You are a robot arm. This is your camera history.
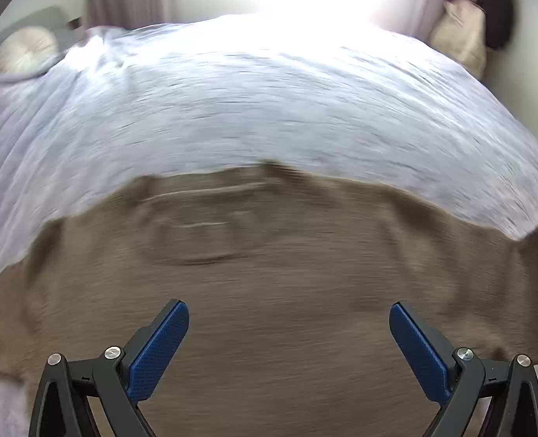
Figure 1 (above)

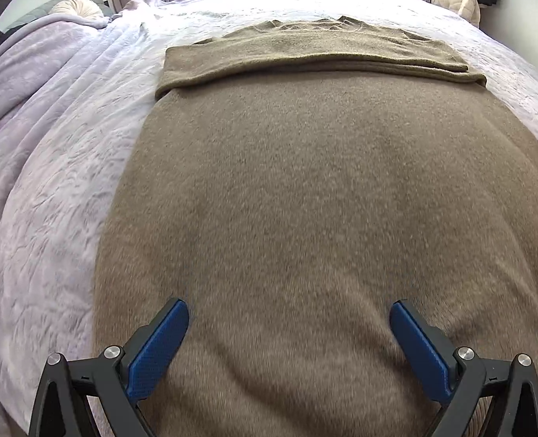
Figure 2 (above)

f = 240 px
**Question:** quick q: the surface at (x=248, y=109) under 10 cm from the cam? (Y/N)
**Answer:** N

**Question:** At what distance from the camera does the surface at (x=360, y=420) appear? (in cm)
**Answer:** 6.9 cm

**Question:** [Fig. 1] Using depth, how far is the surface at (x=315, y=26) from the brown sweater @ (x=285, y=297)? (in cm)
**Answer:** 93.8 cm

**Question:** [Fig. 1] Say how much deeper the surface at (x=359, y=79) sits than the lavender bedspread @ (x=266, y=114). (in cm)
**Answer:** 9.0 cm

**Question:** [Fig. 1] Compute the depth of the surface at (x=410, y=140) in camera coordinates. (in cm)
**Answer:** 26.1 cm

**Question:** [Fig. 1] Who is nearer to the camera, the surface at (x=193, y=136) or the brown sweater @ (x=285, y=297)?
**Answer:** the brown sweater @ (x=285, y=297)

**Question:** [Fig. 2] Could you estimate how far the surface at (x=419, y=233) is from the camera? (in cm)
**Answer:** 11.3 cm

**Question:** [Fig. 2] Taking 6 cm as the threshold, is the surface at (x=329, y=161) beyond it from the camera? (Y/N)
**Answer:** Y

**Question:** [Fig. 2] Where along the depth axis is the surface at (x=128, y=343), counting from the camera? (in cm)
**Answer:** 6.9 cm

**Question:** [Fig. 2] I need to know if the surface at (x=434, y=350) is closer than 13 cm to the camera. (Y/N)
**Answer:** Y

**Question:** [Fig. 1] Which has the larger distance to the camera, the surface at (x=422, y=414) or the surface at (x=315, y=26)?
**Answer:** the surface at (x=315, y=26)

